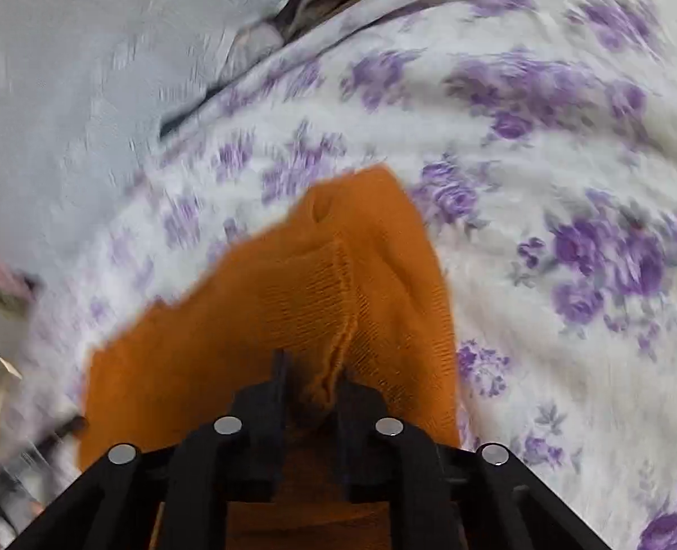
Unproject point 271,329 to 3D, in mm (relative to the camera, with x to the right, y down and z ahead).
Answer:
(-26, 22, 133)

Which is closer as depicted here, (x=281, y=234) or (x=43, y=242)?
(x=281, y=234)

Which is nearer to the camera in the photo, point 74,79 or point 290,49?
point 290,49

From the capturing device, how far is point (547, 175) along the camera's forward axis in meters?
0.111

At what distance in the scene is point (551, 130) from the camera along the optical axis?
0.380 ft

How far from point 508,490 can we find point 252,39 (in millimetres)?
522

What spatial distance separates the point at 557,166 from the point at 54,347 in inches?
28.64

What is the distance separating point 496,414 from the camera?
87 millimetres

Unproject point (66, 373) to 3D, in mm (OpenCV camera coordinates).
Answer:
(-354, 132, 335)

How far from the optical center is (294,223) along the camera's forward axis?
0.161 m

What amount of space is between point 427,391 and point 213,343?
0.337 ft

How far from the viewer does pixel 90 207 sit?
61.9 centimetres

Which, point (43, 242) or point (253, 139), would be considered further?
point (43, 242)

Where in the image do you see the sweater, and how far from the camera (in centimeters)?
(307,295), 12.7 centimeters

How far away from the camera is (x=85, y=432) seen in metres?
0.216

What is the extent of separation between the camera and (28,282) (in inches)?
39.47

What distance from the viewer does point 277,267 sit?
0.144 metres

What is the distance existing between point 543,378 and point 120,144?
2.257 ft
